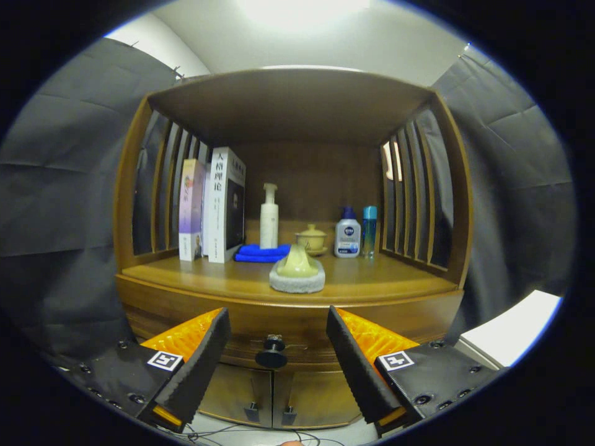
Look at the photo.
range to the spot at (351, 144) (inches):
21.8
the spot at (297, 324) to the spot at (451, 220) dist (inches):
11.8
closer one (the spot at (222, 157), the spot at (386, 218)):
spot at (222, 157)
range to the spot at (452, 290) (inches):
8.6
